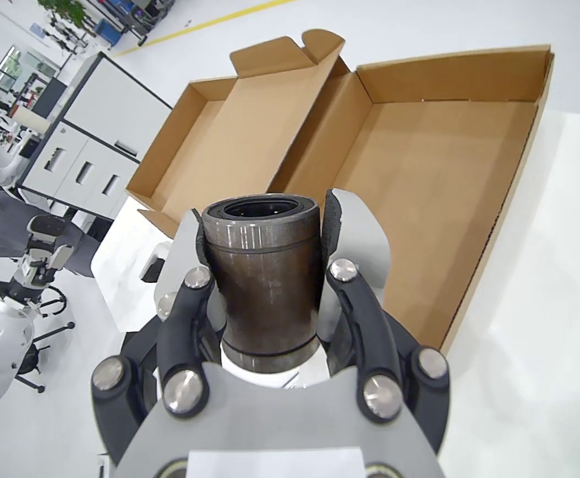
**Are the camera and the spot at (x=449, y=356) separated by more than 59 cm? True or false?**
false

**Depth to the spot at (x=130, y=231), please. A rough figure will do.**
67 cm

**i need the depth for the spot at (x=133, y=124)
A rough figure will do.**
134 cm

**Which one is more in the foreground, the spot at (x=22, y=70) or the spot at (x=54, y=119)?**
the spot at (x=54, y=119)

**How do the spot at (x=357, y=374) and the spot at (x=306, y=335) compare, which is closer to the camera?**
the spot at (x=357, y=374)

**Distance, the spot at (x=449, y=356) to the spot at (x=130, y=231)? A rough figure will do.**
71 cm

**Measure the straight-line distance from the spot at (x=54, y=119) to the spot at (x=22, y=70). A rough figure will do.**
546 cm

